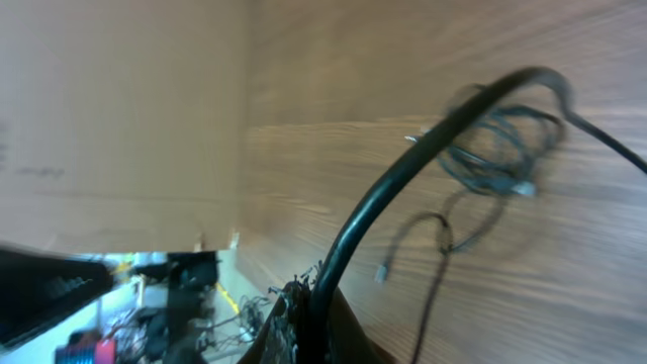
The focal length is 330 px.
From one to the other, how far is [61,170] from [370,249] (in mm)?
689

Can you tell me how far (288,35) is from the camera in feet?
2.639

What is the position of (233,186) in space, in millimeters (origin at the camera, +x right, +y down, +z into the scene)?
(-261, 18, 977)

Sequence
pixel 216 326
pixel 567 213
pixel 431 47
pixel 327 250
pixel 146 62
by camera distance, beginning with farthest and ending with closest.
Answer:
pixel 216 326, pixel 146 62, pixel 327 250, pixel 431 47, pixel 567 213

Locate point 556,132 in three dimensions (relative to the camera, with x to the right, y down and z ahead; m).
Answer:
(0.234, -0.047, 0.322)

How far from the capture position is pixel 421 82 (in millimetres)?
463

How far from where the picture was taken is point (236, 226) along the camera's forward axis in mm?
998

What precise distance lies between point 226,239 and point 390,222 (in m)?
0.636

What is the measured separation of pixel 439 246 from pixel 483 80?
0.691 feet

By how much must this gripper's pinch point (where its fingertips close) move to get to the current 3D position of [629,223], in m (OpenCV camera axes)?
(0.261, 0.002, 0.179)

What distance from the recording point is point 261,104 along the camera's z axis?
2.985ft

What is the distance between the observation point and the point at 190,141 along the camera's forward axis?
0.885 meters

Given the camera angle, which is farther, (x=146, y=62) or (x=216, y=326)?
(x=216, y=326)

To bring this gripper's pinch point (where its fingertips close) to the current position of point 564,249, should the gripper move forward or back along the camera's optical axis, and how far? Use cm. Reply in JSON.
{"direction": "forward", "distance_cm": 21.5}

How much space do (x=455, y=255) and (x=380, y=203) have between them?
0.369 metres

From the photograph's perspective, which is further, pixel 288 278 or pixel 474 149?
pixel 288 278

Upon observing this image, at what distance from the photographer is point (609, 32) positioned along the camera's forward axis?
0.963ft

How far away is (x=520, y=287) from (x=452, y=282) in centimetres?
8.0

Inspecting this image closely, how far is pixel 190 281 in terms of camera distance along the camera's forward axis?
3.458 m

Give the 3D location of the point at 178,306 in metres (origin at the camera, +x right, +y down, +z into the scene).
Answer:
(-1.517, 1.348, 3.477)

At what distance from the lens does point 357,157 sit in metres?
0.565

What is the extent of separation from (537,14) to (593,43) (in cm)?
6.8

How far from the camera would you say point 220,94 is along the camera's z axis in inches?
36.49

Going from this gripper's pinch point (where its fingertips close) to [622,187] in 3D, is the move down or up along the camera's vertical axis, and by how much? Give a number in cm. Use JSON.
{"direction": "up", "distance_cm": 2.9}

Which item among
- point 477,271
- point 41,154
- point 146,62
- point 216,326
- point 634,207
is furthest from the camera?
point 216,326

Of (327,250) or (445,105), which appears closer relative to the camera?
(445,105)

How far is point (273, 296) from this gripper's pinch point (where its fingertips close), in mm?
741
